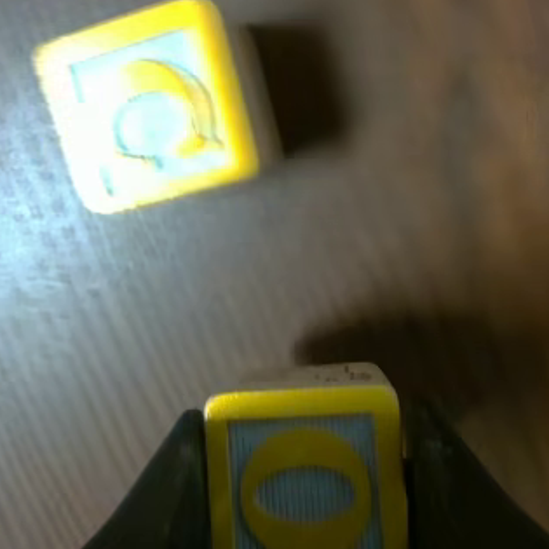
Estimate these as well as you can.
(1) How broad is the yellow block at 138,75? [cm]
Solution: 3.2cm
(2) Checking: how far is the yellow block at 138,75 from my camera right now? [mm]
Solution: 92mm
